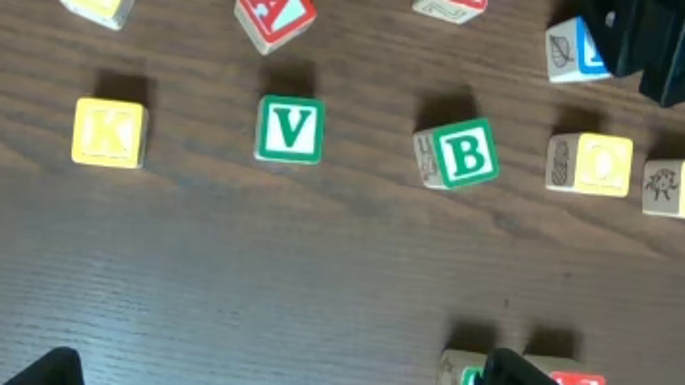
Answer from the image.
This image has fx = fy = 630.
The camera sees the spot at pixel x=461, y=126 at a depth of 13 inches.
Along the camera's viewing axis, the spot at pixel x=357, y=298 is 13 inches out.
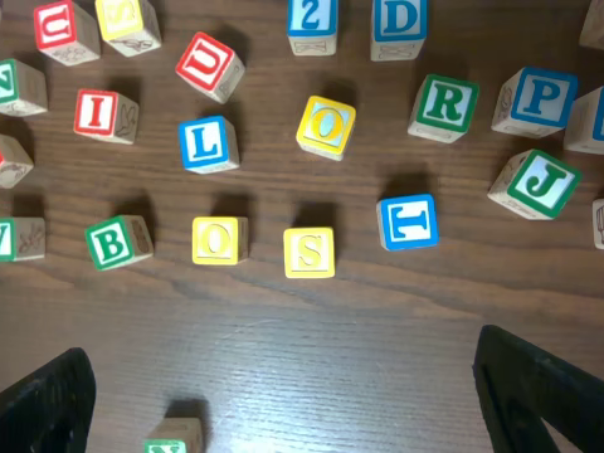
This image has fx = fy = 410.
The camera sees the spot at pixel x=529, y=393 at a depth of 3 inches.
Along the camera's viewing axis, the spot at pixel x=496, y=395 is 4 inches out.
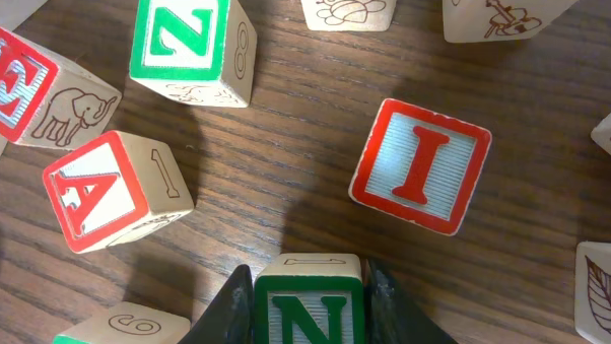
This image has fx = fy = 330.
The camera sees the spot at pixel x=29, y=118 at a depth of 4 inches.
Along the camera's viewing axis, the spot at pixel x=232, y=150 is 5 inches out.
